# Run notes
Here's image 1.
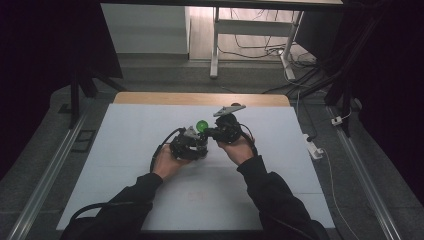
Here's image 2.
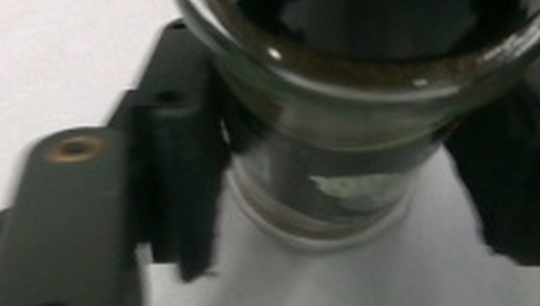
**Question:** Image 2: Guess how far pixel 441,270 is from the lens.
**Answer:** approx. 12.0 centimeters

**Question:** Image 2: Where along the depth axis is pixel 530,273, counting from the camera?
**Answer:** approx. 11.9 centimeters

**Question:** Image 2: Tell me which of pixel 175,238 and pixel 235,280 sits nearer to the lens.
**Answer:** pixel 175,238

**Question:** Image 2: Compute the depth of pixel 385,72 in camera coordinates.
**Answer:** approx. 4.5 centimeters

